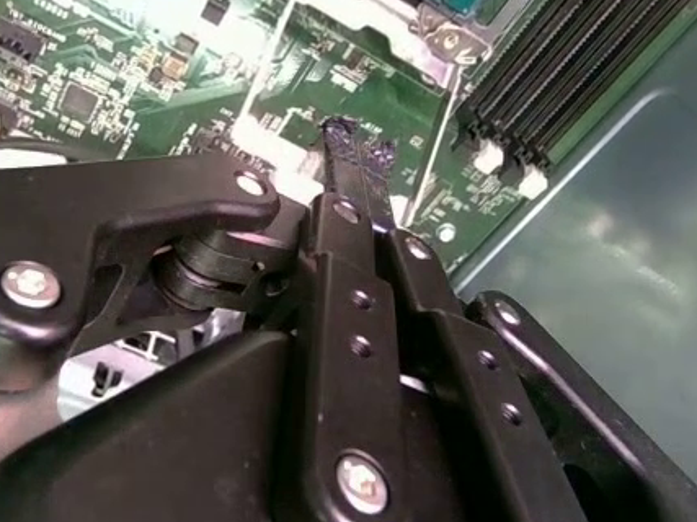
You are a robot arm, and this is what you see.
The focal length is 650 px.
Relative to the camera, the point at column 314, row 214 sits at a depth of 11.9 centimeters.
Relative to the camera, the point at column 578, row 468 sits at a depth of 10.7 centimeters.
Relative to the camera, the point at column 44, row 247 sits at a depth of 7.4 centimeters.
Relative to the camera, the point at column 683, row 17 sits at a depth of 21.4 centimeters.
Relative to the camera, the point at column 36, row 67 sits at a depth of 20.8 centimeters.
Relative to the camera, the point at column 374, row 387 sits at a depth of 7.9 centimeters.
